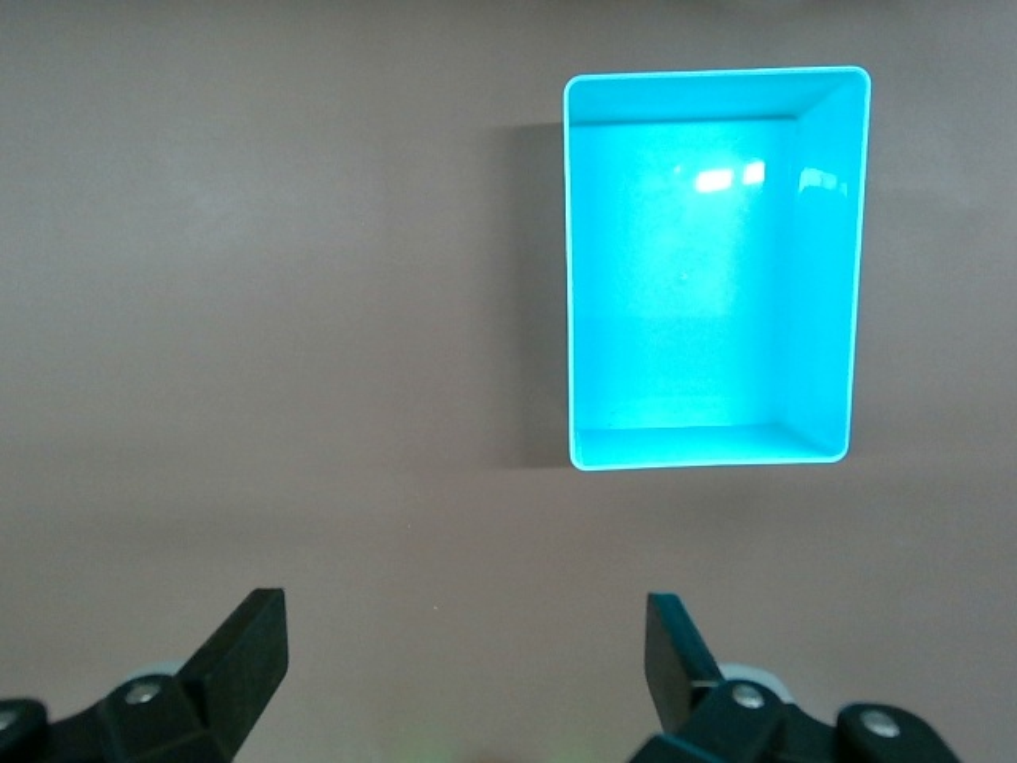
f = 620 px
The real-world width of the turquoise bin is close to 25.2 cm.
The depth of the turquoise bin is 58.7 cm.
